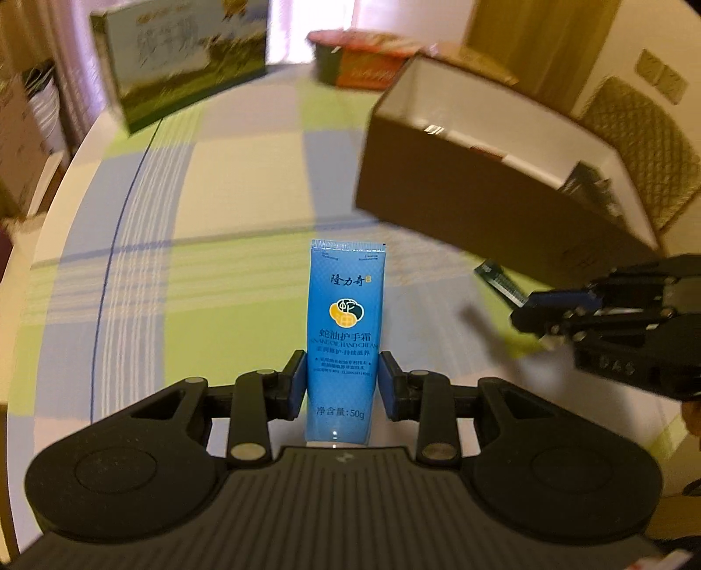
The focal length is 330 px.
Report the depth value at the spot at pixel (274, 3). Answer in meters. about 0.934 m
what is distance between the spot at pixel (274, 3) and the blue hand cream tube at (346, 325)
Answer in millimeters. about 1399 mm
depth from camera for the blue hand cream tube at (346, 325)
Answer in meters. about 0.143 m
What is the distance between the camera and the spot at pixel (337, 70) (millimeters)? about 452 mm
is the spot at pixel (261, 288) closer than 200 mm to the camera no
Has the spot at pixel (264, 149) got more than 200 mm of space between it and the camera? yes
